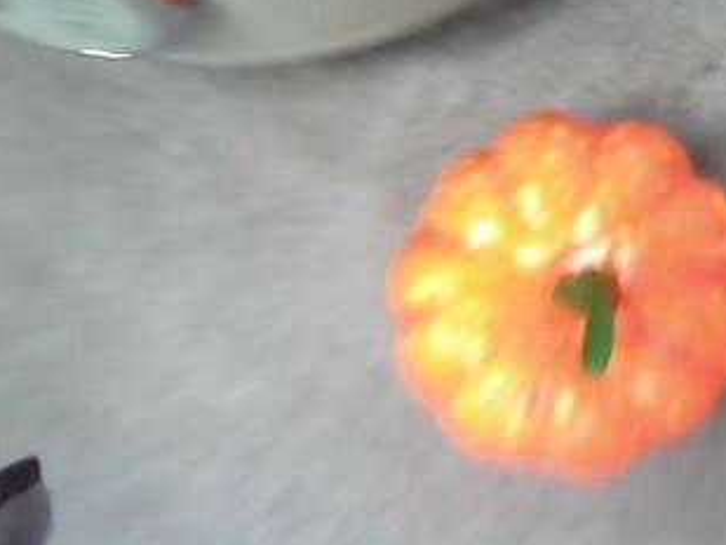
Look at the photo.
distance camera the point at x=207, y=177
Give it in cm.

30.3 centimeters.

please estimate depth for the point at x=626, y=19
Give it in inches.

11.0 inches.

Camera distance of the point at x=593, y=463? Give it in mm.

222 millimeters.

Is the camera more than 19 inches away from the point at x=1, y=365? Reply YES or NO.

NO.

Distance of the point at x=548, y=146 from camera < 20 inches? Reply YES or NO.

YES.

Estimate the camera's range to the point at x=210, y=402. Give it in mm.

290 millimeters.

